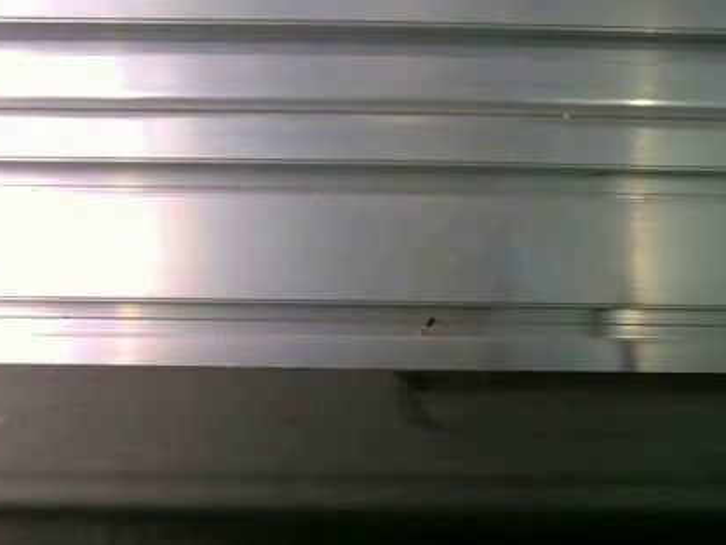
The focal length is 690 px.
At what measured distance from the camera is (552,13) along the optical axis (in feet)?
0.650

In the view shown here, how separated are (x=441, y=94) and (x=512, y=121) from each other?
0.86 inches

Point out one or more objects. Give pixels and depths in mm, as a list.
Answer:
- ribbed metal table (394,176): 207 mm

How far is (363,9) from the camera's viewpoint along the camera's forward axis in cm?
20.0

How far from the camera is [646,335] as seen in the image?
0.215 m

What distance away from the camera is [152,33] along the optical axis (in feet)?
0.660

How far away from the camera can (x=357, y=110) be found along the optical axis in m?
0.201

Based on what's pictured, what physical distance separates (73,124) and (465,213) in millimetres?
116

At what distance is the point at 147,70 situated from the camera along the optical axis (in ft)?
0.663

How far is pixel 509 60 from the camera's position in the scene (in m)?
0.198

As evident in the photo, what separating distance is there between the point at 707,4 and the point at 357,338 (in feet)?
0.458

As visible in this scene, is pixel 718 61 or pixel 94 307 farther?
pixel 94 307

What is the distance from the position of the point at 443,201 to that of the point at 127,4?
0.104 metres

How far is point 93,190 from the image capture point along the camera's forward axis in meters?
0.207

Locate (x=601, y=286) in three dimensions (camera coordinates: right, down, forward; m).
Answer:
(0.074, 0.004, 0.211)

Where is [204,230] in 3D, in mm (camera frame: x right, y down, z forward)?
(-47, -12, 210)
